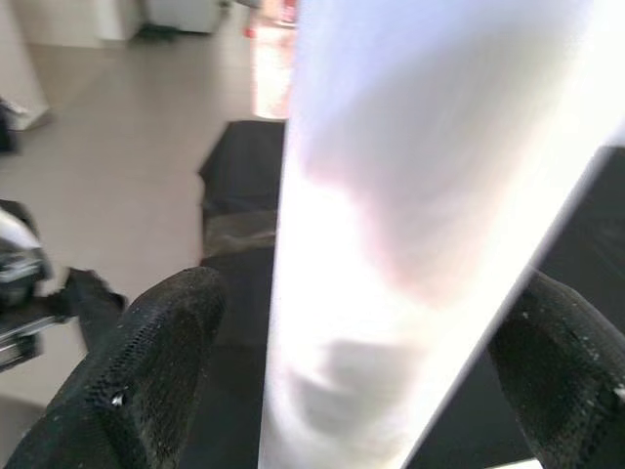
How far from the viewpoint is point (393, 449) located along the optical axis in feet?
0.287

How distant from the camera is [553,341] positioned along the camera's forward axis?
0.232ft

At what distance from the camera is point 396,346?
6.8cm

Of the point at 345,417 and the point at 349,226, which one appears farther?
the point at 345,417

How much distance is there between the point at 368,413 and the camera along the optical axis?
0.079 m

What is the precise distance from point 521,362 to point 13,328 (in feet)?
0.725

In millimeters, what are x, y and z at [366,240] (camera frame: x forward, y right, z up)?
(58, 8, -1)

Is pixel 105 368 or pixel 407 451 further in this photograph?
pixel 407 451

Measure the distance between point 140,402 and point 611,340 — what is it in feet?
0.256

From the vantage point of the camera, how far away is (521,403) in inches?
3.01

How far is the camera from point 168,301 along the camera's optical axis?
77 millimetres

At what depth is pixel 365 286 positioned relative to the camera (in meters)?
0.063

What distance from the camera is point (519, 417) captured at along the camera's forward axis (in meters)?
0.078

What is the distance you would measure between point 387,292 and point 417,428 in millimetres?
44

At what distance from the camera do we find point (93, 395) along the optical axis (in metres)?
0.059

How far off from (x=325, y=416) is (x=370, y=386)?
0.046 ft

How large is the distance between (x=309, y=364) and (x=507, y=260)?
0.040 meters

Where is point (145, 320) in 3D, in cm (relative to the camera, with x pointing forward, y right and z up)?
(7.2, -3.1, -1.6)

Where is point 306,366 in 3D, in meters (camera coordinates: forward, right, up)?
(0.076, -0.002, -0.026)
